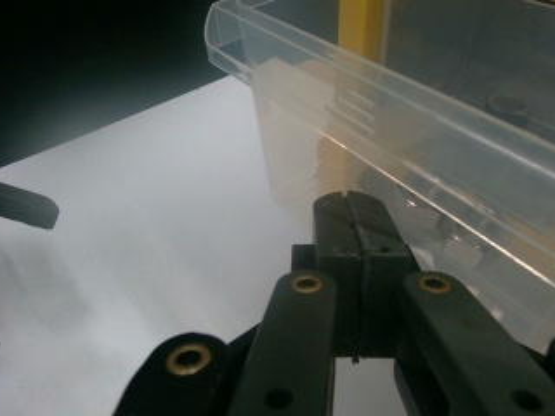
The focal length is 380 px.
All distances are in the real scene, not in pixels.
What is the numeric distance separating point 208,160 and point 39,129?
202 millimetres

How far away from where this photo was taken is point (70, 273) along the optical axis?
0.976ft

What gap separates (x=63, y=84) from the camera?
1.377 feet

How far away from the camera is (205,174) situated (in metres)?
0.361

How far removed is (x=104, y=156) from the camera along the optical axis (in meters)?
0.390

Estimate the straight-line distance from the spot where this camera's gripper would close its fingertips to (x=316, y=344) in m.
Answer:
0.057

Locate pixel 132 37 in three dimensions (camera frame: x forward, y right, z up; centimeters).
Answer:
(43.1, -15.9, 18.9)

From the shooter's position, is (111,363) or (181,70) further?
(181,70)

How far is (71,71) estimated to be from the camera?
0.418 metres

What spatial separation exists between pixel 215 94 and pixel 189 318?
286mm

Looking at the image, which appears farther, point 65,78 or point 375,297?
point 65,78

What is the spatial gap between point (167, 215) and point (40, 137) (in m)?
0.212

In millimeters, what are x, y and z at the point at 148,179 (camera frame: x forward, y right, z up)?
(362, -119, 27)

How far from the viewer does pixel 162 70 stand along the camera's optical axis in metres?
0.469

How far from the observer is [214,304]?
0.268m

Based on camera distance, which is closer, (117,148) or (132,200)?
(132,200)

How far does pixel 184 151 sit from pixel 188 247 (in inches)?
4.75

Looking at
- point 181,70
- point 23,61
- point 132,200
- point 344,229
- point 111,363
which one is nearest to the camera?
point 344,229

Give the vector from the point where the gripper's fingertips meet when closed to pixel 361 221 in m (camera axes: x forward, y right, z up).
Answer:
(-0.012, 0.003, 0.003)

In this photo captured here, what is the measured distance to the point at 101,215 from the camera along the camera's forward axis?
33.5 centimetres

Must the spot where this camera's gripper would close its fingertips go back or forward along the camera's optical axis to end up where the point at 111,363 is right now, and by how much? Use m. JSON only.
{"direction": "forward", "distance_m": 0.136}

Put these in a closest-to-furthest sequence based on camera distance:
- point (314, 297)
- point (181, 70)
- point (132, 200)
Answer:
1. point (314, 297)
2. point (132, 200)
3. point (181, 70)

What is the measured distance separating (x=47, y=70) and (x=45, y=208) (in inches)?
9.19

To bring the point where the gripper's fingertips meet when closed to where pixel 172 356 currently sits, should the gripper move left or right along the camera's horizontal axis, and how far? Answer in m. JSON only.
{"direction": "left", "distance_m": 0.035}

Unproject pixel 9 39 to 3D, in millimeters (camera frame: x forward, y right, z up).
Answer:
(375, -250, 158)

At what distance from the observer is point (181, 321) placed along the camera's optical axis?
0.858ft

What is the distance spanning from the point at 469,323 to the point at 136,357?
0.236m
